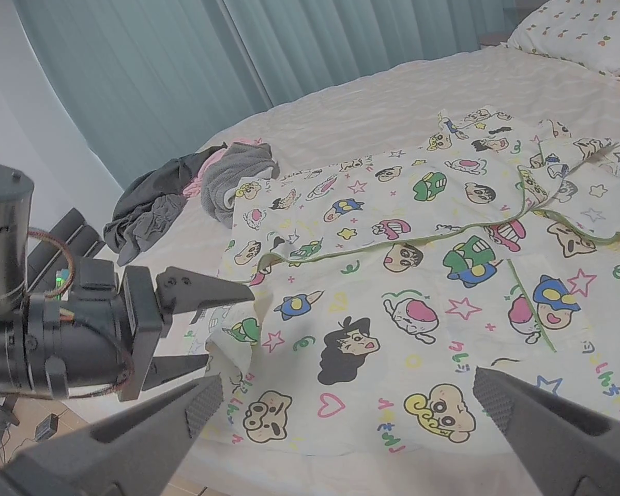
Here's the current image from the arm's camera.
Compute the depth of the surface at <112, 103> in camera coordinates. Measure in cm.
163.8 centimeters.
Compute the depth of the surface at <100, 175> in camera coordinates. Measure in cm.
203.5 centimeters.
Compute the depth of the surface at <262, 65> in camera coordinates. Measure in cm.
140.9 centimeters.
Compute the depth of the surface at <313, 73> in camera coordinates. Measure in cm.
141.2 centimeters.
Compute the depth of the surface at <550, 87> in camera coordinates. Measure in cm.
40.9 centimeters.
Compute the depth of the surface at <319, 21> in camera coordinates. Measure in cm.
120.2 centimeters.
